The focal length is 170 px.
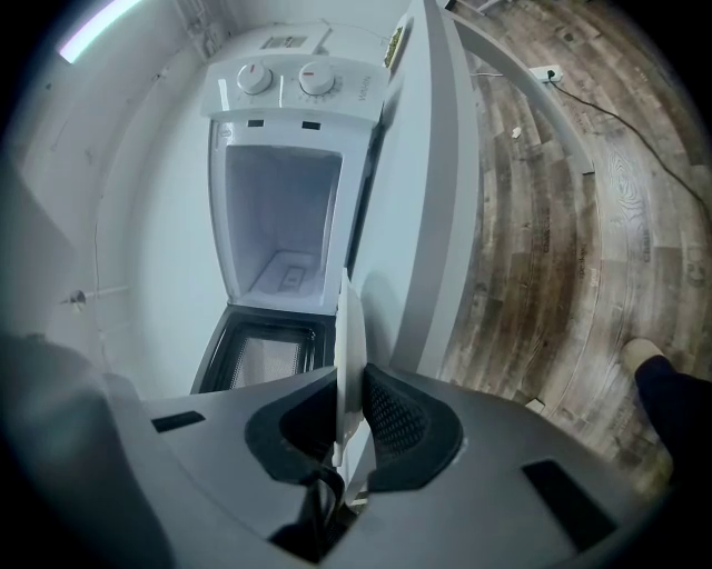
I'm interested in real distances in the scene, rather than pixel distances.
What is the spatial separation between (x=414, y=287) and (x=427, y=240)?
0.099 feet

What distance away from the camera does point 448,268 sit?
0.369ft

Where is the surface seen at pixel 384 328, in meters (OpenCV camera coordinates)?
(0.023, 0.035, 0.134)

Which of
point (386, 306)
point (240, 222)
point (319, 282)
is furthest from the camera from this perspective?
point (319, 282)

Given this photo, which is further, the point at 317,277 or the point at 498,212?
the point at 498,212

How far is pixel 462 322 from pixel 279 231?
1.037 metres

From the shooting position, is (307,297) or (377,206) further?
(307,297)

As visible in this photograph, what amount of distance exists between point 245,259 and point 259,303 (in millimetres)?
98

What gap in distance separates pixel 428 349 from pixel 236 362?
0.303 m

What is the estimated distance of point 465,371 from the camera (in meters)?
0.792

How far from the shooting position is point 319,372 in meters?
0.092

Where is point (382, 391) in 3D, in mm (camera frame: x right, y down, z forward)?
(14, 60, 85)

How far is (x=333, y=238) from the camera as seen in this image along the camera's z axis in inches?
10.53

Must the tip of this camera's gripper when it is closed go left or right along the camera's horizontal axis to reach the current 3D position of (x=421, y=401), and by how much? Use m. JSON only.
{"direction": "right", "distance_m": 0.036}

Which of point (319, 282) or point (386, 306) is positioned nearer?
point (386, 306)

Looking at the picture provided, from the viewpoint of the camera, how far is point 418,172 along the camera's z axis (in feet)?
0.318

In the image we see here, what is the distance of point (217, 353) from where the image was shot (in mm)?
230

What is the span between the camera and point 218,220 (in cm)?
22.2

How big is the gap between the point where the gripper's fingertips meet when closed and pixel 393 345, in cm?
3.4

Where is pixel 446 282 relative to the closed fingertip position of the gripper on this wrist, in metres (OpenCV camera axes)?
(0.073, -0.055, 0.009)

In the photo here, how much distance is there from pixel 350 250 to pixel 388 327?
7.90 inches

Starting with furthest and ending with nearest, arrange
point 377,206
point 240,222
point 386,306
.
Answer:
point 240,222, point 377,206, point 386,306

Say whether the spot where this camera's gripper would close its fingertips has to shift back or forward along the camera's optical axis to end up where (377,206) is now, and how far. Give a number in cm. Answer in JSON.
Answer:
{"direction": "forward", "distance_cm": 8.7}

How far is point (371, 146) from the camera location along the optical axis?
0.197 meters

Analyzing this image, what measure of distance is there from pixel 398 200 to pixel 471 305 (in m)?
0.962

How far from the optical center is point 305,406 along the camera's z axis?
2.52 inches

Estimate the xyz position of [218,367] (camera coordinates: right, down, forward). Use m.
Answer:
(-0.231, 0.138, 0.219)
